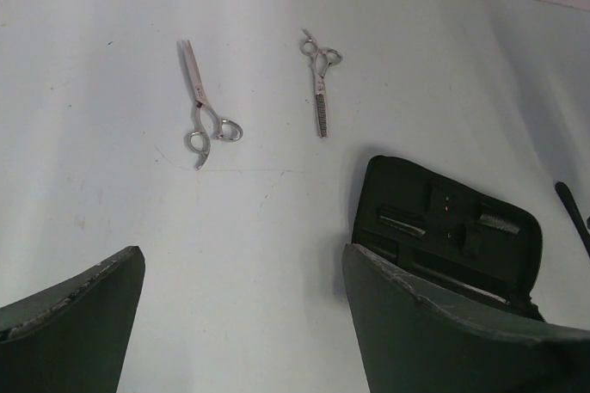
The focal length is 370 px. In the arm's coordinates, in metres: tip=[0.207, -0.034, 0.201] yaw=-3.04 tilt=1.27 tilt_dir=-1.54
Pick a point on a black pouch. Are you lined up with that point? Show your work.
Black pouch: pixel (451, 234)
Where the gripper would land if it went straight down: (198, 313)
Offset right in the image ≈ 0.275 m
Offset up in the image ≈ 0.089 m
Image right, in the arm's axes = (cos(yaw), sin(yaw)) = (cos(-3.04), sin(-3.04)) = (-0.995, -0.101)
Image up, in the arm's axes = (-sin(yaw), cos(yaw)) = (0.101, -0.995)
Move = offset right × image right + offset up × image up = 0.275 × (-0.995, -0.101) + 0.089 × (0.101, -0.995) = (-0.265, -0.116) m
New position = tip + move = (0.207, -0.034) + (-0.265, -0.116) = (-0.058, -0.150) m
Length of the move = √((-0.265)² + (-0.116)²) = 0.289 m
Lined up (within 0.02 m)? 0.289 ≥ 0.02, so no
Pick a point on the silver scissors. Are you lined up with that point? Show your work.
Silver scissors: pixel (229, 133)
Where the gripper would land if it went straight down: (198, 313)
Offset right in the image ≈ 0.025 m
Offset up in the image ≈ 0.190 m
Image right, in the arm's axes = (cos(yaw), sin(yaw)) = (cos(-3.04), sin(-3.04)) = (-0.995, -0.101)
Image up, in the arm's axes = (-sin(yaw), cos(yaw)) = (0.101, -0.995)
Move = offset right × image right + offset up × image up = 0.025 × (-0.995, -0.101) + 0.190 × (0.101, -0.995) = (-0.006, -0.192) m
New position = tip + move = (0.207, -0.034) + (-0.006, -0.192) = (0.201, -0.226) m
Length of the move = √((-0.006)² + (-0.192)²) = 0.192 m
Lined up (within 0.02 m)? 0.192 ≥ 0.02, so no
